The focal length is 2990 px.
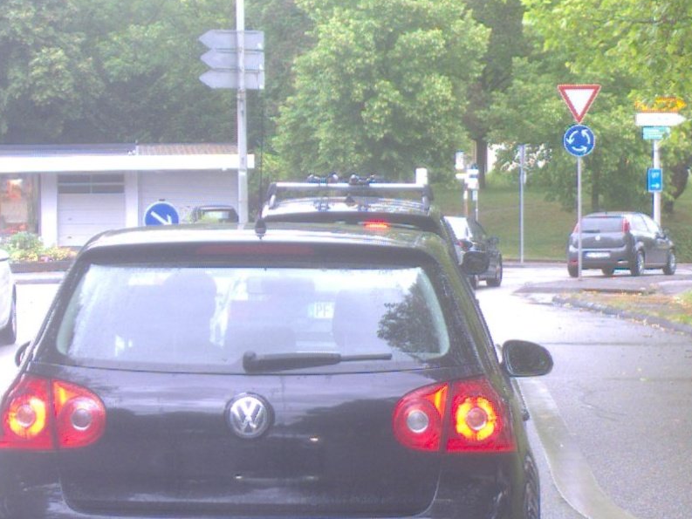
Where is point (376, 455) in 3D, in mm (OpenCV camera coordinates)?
(88, 553, 8487)

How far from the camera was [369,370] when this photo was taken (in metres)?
9.87

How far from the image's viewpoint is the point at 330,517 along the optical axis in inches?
332

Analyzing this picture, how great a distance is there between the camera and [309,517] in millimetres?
8419

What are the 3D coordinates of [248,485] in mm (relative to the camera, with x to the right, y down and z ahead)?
(-275, 628, 8385)

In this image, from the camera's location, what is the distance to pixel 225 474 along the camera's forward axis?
330 inches

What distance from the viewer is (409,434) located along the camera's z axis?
26.8 ft

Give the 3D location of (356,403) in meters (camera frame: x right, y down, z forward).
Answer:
(0.03, 0.41, 8.53)

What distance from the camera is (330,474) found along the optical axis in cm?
841

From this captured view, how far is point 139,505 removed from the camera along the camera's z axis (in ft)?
27.6

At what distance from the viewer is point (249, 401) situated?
8.46 meters

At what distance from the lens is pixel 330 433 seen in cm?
839
